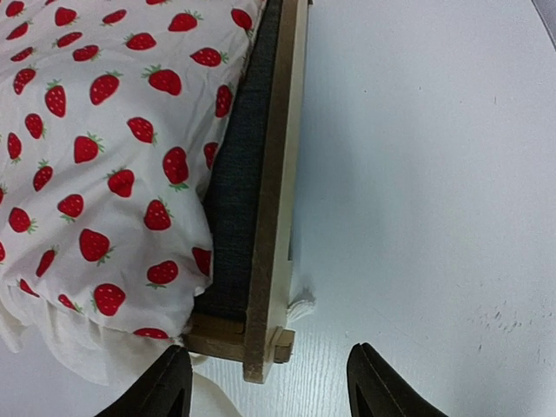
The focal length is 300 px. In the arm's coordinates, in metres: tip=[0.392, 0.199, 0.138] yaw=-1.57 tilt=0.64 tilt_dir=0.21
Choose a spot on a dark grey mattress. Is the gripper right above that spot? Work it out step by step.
Dark grey mattress: pixel (232, 195)
Spot straight below the gripper: (285, 326)
Offset right in the image: about -0.028 m
Offset up in the image: about 0.070 m
Image right, in the arm's axes = (cos(yaw), sin(yaw)) = (cos(-1.57), sin(-1.57)) = (0.001, -1.000)
Image up, in the arm's axes = (-sin(yaw), cos(yaw)) = (1.000, 0.001)
Move = offset right * image right + offset up * image up = -0.028 * (0.001, -1.000) + 0.070 * (1.000, 0.001) = (0.070, 0.028) m
Target = tip + move = (0.392, 0.199) + (0.070, 0.028) = (0.462, 0.227) m
Length of the move = sqrt(0.070^2 + 0.028^2) = 0.075 m
Lined up (within 0.02 m)? 0.075 >= 0.02, so no
